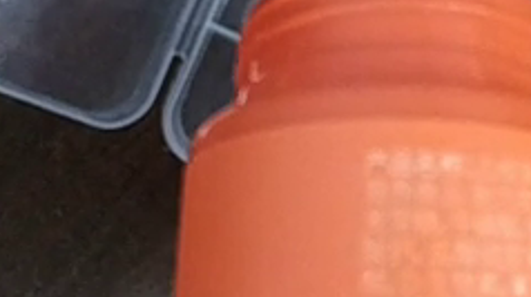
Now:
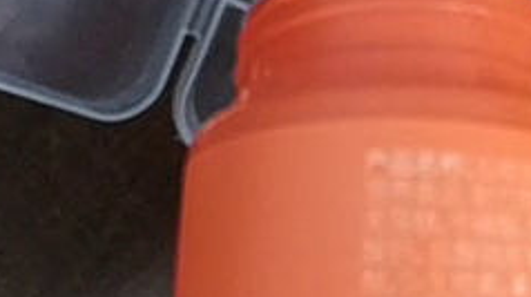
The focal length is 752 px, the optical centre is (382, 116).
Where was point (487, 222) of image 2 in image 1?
moved
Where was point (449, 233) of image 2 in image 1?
moved
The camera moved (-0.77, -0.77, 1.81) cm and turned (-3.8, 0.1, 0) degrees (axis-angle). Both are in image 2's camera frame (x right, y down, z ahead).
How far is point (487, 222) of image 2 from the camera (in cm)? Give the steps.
In image 1: it moved, so can't triangulate
Depth ≈ 6.7 cm
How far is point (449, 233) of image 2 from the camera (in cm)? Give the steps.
In image 1: it moved, so can't triangulate
Depth ≈ 6.6 cm
